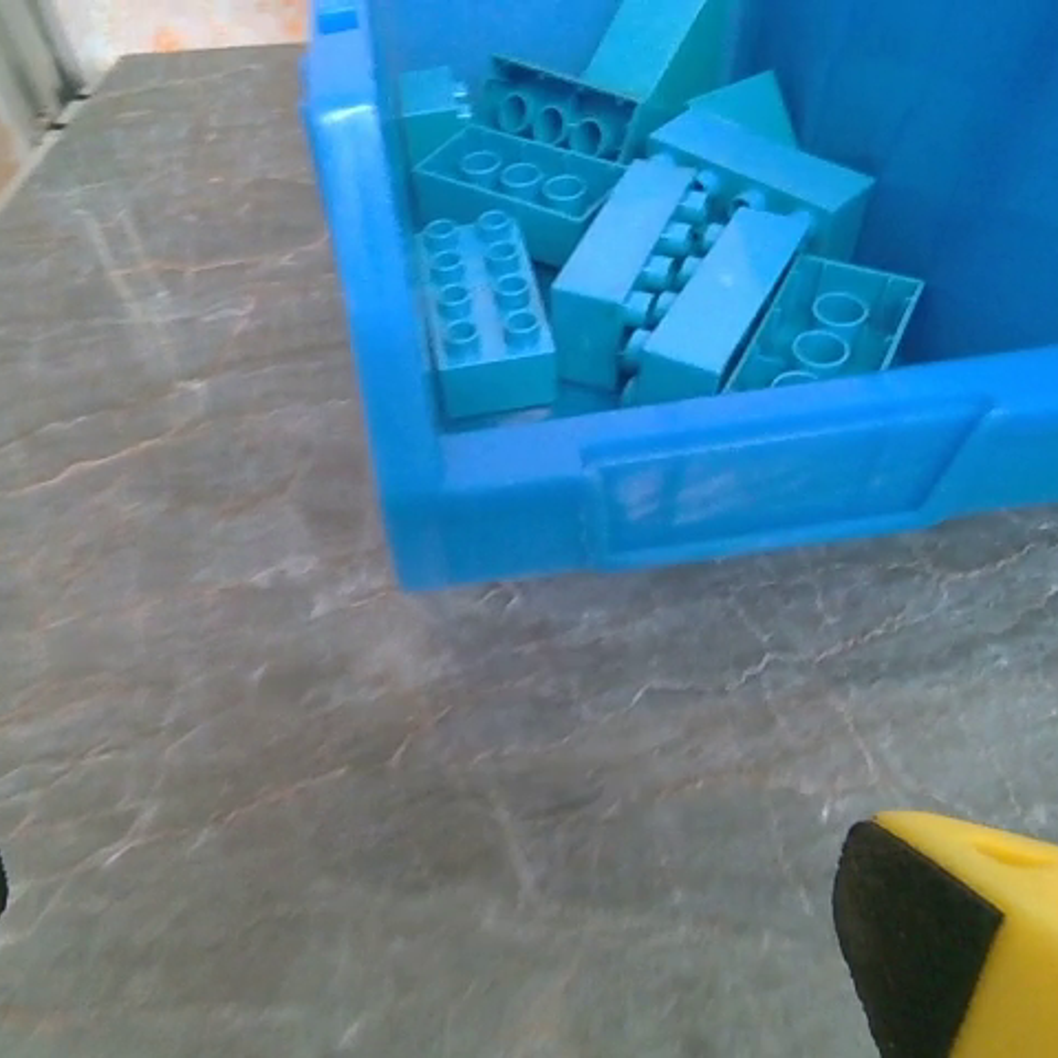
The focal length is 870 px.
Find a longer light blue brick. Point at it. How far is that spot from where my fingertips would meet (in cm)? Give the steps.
Where the fingertips would meet: pixel (421, 852), depth ~ 9.4 cm
Longer light blue brick: pixel (752, 170), depth ~ 24.0 cm
Ahead = object depth - fingertip depth = 24.0 - 9.4 = 14.6 cm
Right of the fingertips ~ 9.4 cm
Down from the fingertips ~ -13.5 cm
Distance = sqrt(ahead**2 + right**2 + down**2) = sqrt(14.6**2 + 9.4**2 + (-13.5)**2) = 22.0 cm
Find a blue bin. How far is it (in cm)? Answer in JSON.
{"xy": [977, 109], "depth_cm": 19.1}
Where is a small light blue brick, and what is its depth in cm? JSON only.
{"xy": [549, 188], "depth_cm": 26.6}
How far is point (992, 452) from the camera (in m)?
0.163
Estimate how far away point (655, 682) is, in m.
0.191
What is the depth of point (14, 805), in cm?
19.3
